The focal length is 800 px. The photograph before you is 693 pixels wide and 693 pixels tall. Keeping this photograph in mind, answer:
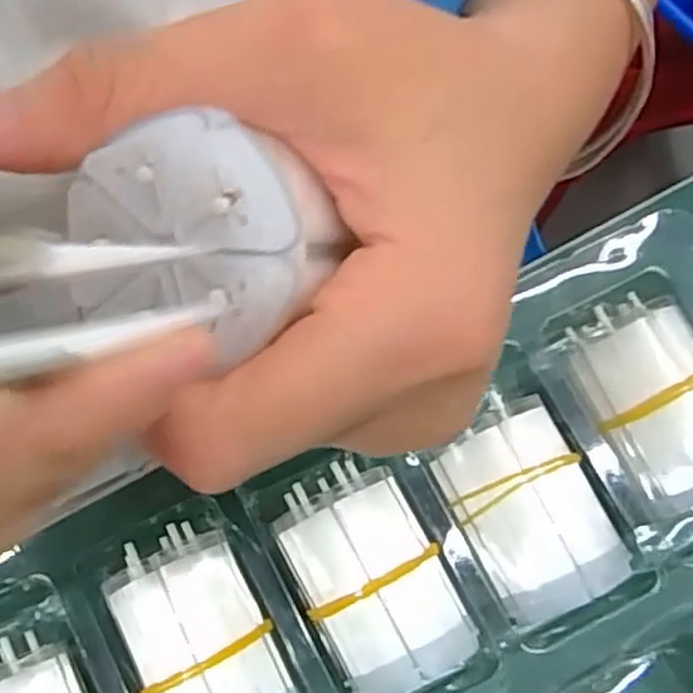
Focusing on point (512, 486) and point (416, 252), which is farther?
point (512, 486)

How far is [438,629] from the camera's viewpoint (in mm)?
214

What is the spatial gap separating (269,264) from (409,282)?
0.02 m

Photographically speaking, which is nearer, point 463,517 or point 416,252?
point 416,252

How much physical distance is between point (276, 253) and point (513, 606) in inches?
5.92

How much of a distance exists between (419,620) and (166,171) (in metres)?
0.14

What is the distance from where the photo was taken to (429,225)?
0.13m

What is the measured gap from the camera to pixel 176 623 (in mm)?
204

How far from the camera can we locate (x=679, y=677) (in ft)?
0.80

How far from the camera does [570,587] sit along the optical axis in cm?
22.0

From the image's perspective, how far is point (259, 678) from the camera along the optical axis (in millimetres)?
204

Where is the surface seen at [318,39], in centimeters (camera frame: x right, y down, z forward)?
(-0.5, -4.6, 13.0)

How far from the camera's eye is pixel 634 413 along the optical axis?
0.25m

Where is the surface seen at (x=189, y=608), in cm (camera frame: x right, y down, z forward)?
(-4.3, 7.1, 20.5)

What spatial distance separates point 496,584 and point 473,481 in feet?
0.10

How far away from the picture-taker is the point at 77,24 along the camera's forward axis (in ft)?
0.52

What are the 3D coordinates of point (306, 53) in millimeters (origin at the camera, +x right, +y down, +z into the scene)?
(-7, -45, 130)

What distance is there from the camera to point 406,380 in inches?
4.86

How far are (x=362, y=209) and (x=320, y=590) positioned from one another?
0.13 m
